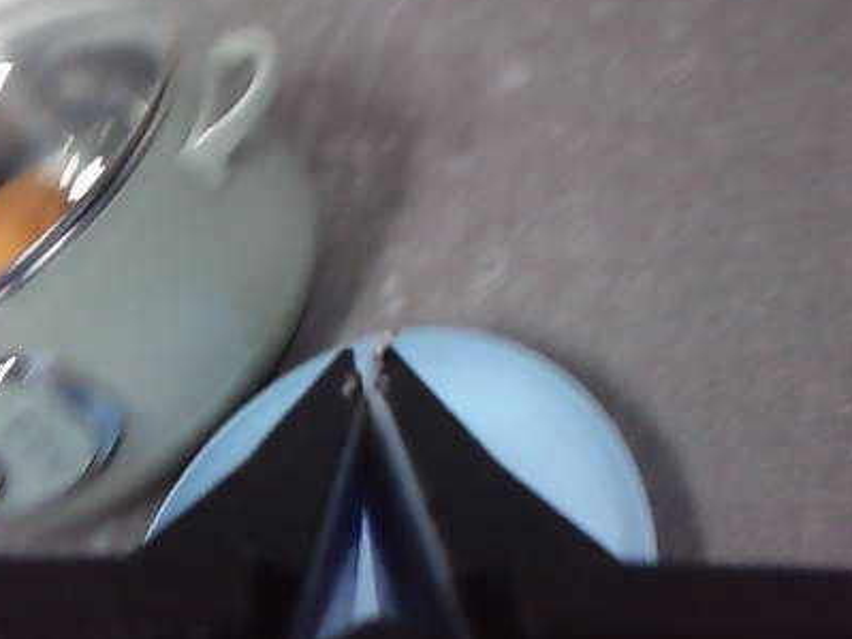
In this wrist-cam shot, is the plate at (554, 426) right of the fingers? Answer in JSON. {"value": true}
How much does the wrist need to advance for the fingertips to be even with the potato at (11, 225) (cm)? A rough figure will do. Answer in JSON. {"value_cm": 29}
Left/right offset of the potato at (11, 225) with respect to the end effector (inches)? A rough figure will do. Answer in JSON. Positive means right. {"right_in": -6}
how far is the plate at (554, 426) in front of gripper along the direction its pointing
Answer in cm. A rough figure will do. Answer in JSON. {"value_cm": 17}
